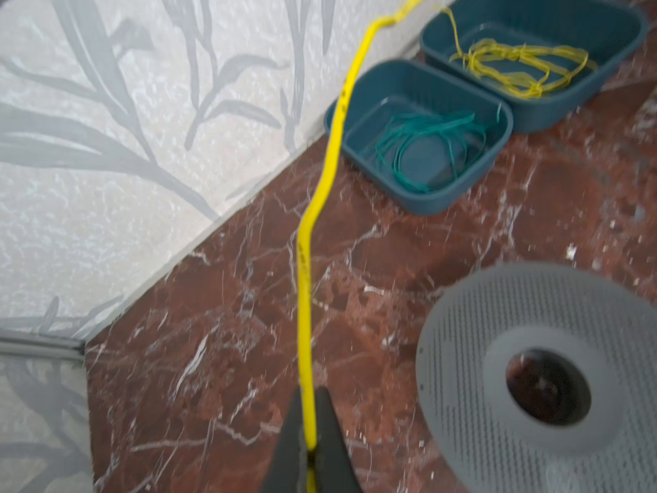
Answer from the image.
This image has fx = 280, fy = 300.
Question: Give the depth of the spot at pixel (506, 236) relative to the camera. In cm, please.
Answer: The depth is 35.4 cm.

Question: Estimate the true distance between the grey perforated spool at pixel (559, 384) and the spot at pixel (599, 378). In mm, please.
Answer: Close to 64 mm.

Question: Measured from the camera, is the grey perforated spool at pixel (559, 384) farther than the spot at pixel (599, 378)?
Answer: Yes.

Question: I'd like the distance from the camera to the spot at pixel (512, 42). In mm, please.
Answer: Looks like 460 mm.

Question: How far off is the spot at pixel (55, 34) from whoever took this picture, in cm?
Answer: 28.8 cm from the camera.

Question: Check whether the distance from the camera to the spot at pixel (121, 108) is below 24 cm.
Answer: No.

